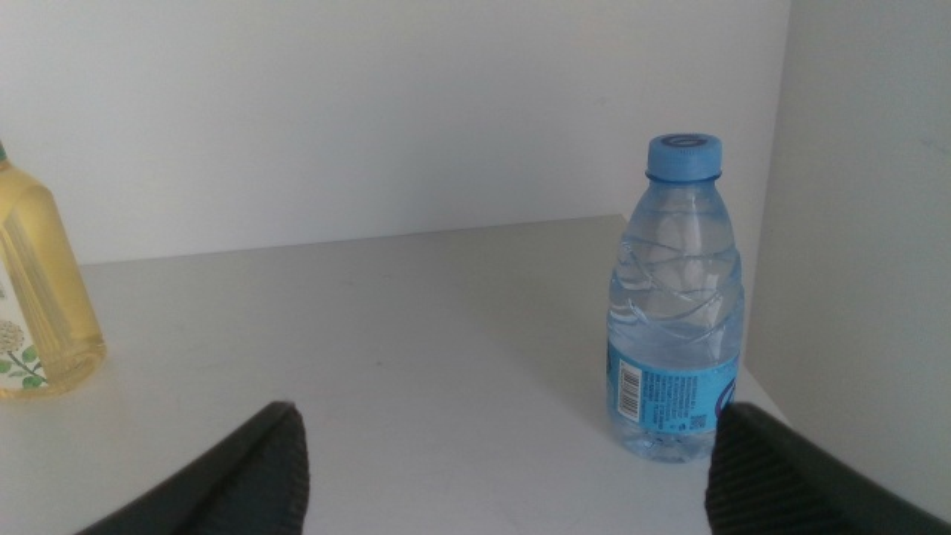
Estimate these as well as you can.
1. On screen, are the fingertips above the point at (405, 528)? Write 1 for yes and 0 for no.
1
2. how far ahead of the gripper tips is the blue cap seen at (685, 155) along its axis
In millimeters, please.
196 mm
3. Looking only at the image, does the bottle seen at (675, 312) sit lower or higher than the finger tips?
higher
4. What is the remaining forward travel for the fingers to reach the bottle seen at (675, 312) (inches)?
7.4 in
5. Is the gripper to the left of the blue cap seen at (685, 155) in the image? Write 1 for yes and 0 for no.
1
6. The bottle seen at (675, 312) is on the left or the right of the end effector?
right
